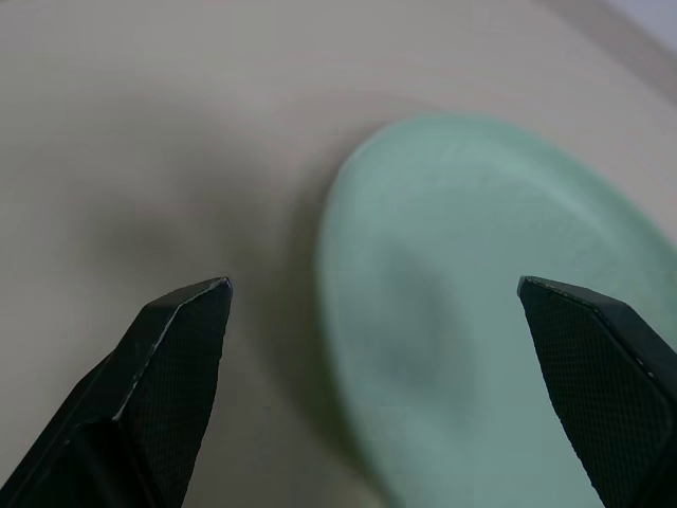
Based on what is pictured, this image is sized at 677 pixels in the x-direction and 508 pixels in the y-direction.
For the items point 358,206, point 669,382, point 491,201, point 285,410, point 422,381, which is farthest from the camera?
point 491,201

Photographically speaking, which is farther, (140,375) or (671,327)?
(671,327)

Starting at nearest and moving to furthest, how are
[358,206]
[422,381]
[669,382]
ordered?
[669,382]
[422,381]
[358,206]

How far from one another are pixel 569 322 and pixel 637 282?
164 millimetres

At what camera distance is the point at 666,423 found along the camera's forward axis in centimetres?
5.8

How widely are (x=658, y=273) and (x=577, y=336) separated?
0.185m

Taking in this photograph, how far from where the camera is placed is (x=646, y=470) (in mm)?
61

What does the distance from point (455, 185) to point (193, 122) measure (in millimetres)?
111

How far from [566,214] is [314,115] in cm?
13.7

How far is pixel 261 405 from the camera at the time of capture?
0.310 ft

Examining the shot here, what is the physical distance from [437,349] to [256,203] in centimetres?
7.5

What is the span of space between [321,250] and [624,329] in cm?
8.7

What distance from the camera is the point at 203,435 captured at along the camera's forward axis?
7.9 centimetres

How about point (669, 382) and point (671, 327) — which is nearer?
point (669, 382)

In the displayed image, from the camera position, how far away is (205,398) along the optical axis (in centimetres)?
8.3

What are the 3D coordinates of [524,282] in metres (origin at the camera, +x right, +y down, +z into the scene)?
(0.045, 0.006, 0.101)

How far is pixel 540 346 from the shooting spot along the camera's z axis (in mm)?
91

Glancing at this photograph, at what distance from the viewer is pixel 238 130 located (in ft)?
0.494

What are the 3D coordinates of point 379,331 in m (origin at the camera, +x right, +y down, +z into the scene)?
(0.012, 0.023, 0.127)

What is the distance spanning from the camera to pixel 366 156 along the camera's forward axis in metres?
0.165

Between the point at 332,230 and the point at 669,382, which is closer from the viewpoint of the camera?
the point at 669,382

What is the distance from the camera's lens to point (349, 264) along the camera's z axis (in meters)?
0.137

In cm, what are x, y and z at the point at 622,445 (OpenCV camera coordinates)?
(4.5, 3.0, 6.6)
